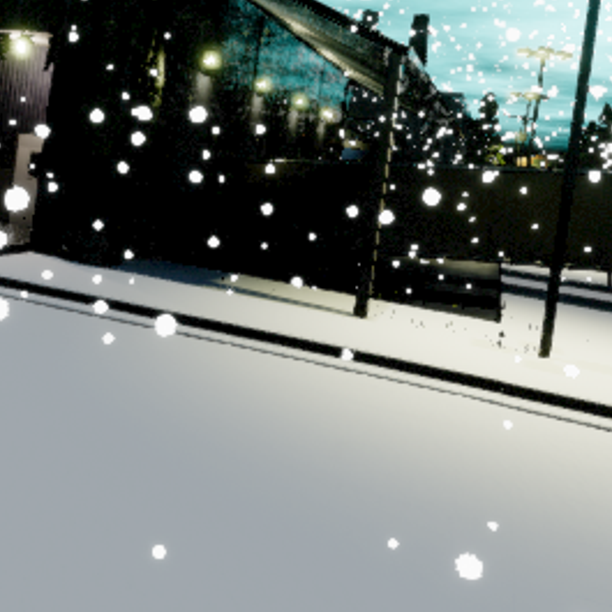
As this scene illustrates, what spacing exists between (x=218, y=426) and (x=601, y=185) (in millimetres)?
16294

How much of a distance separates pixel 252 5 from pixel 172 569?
1954 cm

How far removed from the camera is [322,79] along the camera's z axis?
32.8m

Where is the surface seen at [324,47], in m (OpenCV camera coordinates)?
(0.59, -8.47, 23.24)

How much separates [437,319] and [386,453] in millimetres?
7822

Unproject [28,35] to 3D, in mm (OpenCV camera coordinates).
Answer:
(-6545, -6356, 15966)

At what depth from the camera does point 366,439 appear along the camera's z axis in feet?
30.4

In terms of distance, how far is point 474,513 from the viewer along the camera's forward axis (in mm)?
7830

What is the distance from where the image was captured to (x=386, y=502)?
25.2 feet

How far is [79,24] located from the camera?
15.7 metres

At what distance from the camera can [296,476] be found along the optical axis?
785 centimetres

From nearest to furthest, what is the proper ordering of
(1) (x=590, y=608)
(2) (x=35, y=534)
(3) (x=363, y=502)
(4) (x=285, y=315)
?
1. (2) (x=35, y=534)
2. (1) (x=590, y=608)
3. (3) (x=363, y=502)
4. (4) (x=285, y=315)

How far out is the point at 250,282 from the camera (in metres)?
17.3

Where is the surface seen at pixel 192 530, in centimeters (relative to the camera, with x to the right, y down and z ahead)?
(-97, 177, 644)

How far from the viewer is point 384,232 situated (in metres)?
23.0

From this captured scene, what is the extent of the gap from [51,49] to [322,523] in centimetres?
1327

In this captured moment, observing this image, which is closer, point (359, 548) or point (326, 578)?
point (326, 578)

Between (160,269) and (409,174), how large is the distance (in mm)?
9009

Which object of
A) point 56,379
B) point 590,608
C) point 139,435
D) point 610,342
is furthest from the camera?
point 610,342

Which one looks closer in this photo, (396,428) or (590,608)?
(590,608)

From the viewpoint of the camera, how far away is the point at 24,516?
6076mm

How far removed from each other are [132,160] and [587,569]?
1244cm

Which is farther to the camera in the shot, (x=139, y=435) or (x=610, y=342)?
(x=610, y=342)
